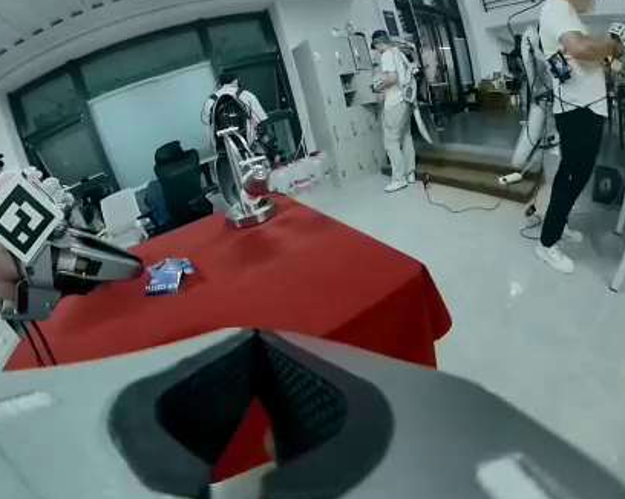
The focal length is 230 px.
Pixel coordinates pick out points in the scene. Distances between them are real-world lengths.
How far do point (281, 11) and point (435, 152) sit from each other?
260.7 centimetres

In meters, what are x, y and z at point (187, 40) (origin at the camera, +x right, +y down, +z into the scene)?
(-1.402, -2.564, 1.889)

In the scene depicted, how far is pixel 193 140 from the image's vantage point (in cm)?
242.4

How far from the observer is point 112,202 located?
1.86 metres

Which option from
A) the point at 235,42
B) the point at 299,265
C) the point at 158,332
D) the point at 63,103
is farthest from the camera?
the point at 235,42

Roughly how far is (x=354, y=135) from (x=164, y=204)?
2.35 m

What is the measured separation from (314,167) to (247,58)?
169.5 centimetres

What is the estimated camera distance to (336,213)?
2319 millimetres

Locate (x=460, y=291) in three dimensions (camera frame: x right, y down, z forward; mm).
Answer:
(823, 244, 1257)

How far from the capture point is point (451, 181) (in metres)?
2.29

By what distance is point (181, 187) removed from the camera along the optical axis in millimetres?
1767

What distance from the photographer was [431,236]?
5.650ft

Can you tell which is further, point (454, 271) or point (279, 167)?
point (279, 167)

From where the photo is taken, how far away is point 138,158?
2.15 metres

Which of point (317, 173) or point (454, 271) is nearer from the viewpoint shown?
point (454, 271)

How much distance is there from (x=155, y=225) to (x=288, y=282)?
207.2 centimetres

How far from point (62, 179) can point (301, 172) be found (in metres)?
3.06

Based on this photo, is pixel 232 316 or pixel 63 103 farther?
pixel 63 103

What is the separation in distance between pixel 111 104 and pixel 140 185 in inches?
42.81

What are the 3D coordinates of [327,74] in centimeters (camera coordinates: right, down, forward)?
(25.4, -195.7, 224.3)

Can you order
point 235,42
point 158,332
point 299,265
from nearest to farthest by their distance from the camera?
point 158,332
point 299,265
point 235,42

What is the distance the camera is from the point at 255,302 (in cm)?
33.9

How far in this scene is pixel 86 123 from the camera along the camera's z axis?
1.65 meters
